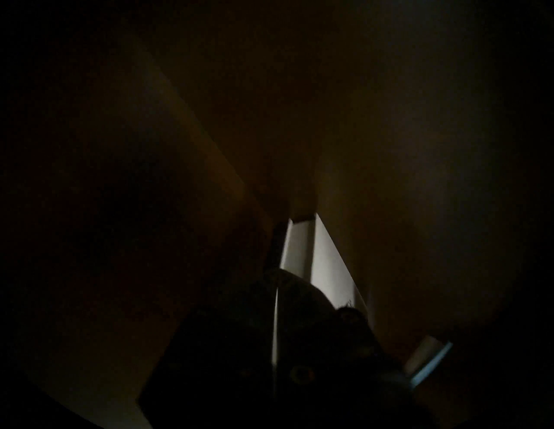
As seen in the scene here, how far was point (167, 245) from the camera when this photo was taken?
4.31 inches

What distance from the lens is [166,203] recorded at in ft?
0.37

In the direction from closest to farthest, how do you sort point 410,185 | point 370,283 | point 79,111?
1. point 79,111
2. point 410,185
3. point 370,283

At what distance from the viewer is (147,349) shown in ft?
0.28

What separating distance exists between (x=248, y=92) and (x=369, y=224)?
0.499 feet

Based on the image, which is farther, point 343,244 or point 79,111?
point 343,244

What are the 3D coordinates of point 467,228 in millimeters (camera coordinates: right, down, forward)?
(180, 12, 172)

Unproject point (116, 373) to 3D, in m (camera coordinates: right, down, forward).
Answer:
(-0.067, 0.067, 0.070)

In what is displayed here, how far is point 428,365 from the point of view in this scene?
0.15 meters

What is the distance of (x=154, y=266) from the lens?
3.95 inches

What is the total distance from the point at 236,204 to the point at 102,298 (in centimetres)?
11.2

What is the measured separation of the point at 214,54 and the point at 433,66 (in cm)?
12.8

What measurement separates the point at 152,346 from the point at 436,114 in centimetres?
20.4

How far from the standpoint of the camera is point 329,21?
0.305 feet

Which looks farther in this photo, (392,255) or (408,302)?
(408,302)

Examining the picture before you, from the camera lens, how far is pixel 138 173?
0.333 ft

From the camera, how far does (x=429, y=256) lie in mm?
211

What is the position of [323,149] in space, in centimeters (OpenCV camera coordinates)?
(3.4, -4.8, 14.9)

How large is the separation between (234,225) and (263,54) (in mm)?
116

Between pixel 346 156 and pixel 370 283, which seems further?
pixel 370 283

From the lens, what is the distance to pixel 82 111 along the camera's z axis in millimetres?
77

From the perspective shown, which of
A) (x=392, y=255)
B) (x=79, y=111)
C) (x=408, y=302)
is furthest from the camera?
(x=408, y=302)

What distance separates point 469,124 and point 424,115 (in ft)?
0.11
